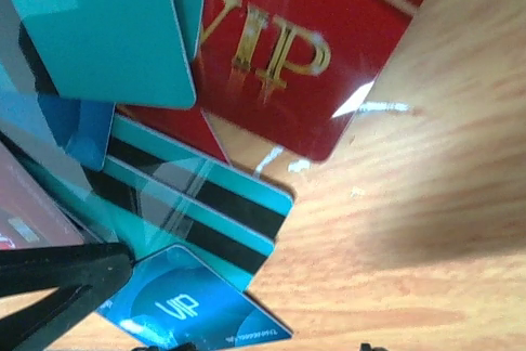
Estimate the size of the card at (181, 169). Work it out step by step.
Physical size ~ 4.7 cm
Opposite edges: (111, 137), (285, 218)
Size in the image = sqrt((285 - 111)**2 + (218 - 137)**2) = 192 px
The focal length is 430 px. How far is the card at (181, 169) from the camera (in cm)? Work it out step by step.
Distance = focal length * physical size / size in the image = 430 * 4.7 / 192 = 10.5 cm
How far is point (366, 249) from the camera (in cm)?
10.5
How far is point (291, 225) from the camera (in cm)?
10.8
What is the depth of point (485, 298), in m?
0.103
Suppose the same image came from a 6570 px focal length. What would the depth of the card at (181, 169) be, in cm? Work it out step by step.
Distance = focal length * physical size / size in the image = 6570 * 4.7 / 192 = 160.8 cm
